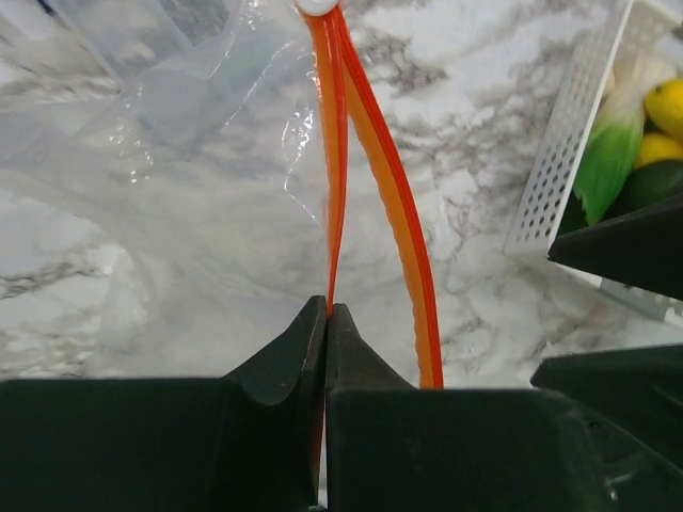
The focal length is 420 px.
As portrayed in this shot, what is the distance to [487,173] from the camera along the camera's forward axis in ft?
1.471

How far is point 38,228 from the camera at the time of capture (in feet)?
1.132

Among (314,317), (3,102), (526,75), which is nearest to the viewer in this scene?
(314,317)

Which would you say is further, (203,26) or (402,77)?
(402,77)

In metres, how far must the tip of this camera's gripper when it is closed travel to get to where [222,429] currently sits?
0.111

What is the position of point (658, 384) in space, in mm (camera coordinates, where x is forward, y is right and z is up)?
(130, 99, -39)

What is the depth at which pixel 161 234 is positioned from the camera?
1.206 ft

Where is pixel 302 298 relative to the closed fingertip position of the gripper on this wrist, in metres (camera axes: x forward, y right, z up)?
(0.245, -0.033, -0.016)

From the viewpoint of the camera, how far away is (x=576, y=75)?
447mm

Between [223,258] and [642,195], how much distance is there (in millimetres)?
401

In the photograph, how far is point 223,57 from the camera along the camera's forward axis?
0.380 meters

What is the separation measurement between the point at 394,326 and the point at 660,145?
33.0 cm

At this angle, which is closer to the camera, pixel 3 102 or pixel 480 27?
pixel 3 102

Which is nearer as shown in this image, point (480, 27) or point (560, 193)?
point (560, 193)

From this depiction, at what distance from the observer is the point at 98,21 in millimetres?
359

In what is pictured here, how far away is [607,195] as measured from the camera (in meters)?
0.389

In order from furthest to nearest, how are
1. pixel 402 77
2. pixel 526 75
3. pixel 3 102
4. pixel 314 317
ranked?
pixel 526 75
pixel 402 77
pixel 3 102
pixel 314 317

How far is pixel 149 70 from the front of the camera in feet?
1.203

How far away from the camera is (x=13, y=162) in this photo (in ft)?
1.127

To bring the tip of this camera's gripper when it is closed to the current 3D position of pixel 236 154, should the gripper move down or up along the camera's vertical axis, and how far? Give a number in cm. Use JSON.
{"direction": "up", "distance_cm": 11.8}

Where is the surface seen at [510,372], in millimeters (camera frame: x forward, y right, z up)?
(441, 176, -118)

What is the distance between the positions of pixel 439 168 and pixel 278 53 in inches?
7.71

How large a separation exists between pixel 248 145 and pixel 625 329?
46.5cm

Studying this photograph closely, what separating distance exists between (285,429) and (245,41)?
0.418 metres

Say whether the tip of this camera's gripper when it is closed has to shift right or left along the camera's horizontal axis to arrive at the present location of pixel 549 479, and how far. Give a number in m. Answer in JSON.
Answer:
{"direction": "right", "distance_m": 0.020}

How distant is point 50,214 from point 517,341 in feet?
1.508

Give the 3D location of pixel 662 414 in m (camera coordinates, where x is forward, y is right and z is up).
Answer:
(0.135, 0.104, -0.050)
